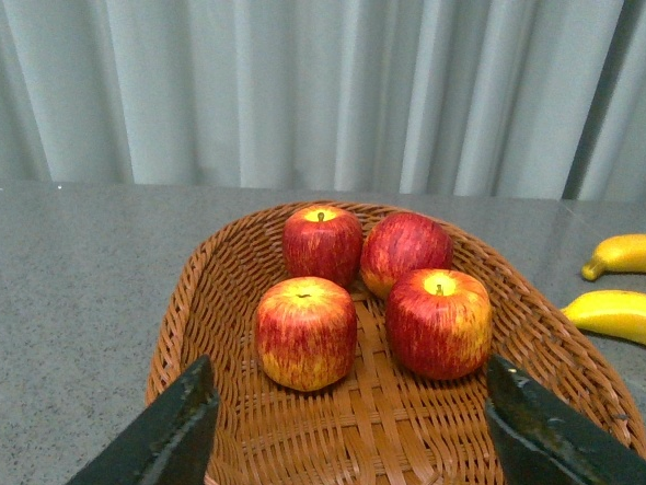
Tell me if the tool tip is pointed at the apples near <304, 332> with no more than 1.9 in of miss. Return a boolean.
false
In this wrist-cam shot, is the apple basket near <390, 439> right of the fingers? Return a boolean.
true
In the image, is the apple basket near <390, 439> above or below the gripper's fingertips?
below
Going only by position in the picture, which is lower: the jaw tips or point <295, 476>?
point <295, 476>
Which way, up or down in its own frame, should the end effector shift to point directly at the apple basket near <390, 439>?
down
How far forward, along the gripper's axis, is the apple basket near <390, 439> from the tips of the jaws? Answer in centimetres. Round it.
roughly 9 cm
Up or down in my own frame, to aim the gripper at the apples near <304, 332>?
down
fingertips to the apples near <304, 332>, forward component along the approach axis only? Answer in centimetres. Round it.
roughly 12 cm
